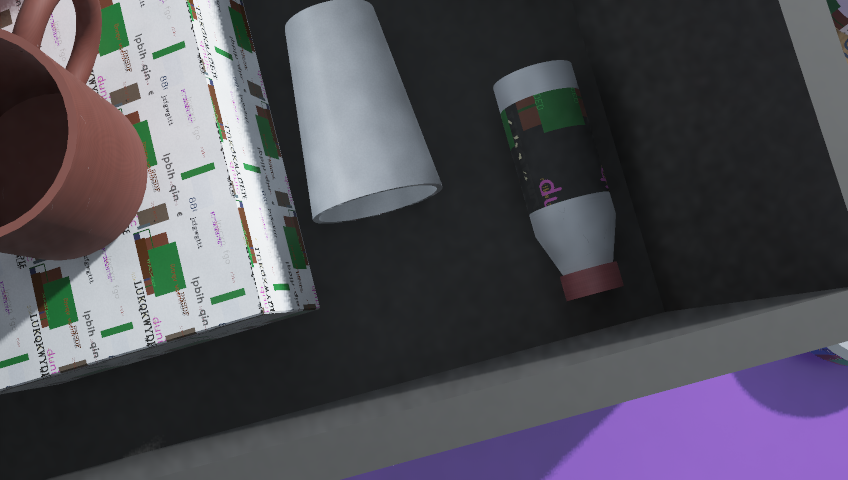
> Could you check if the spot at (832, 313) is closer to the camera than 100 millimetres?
no
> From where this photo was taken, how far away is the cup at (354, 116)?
I'd estimate 414 millimetres.
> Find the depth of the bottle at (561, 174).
The camera is 432 millimetres from the bottle at (561, 174).
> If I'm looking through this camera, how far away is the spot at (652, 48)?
379 millimetres from the camera.
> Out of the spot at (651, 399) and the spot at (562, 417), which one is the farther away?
Farther: the spot at (651, 399)
